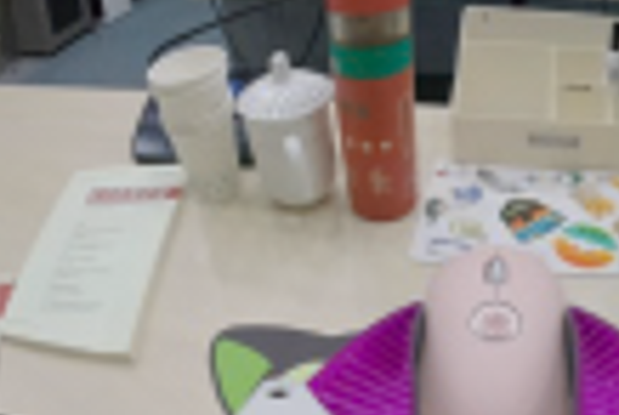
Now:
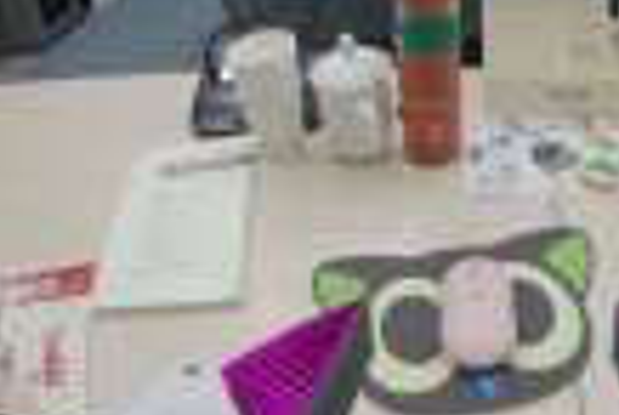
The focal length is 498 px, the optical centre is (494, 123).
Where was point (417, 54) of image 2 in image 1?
[357, 81]
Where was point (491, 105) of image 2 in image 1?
[460, 149]
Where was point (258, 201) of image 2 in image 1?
[176, 244]
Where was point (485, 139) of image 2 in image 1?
[448, 191]
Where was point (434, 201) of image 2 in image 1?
[371, 266]
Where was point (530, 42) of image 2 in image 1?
[514, 76]
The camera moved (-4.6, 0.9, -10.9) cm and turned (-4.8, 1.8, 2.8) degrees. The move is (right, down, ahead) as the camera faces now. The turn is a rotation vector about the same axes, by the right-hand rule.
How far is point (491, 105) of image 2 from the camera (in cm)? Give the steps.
Match in image 1: (460, 149)
Lens distortion: small
Corrected for the turn = (460, 149) rotated by (4.8, -1.8, -2.8) degrees = (445, 109)
Shift in x = 445 - 491 = -46 px
Pixels from centre = 445 - 494 = -49 px
Depth = (focal length · move right - pixels from centre · move ahead) / shift = (498 · (-4.6) - (-49) · (-10.9)) / (-46) = (-2290.8 - 534.1) / (-46) = -2824.9 / (-46) = 61.4 cm
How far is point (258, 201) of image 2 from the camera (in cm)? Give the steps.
Match in image 1: (176, 244)
Lens distortion: too large to triangulate
Estimated depth ≈ 48.6 cm
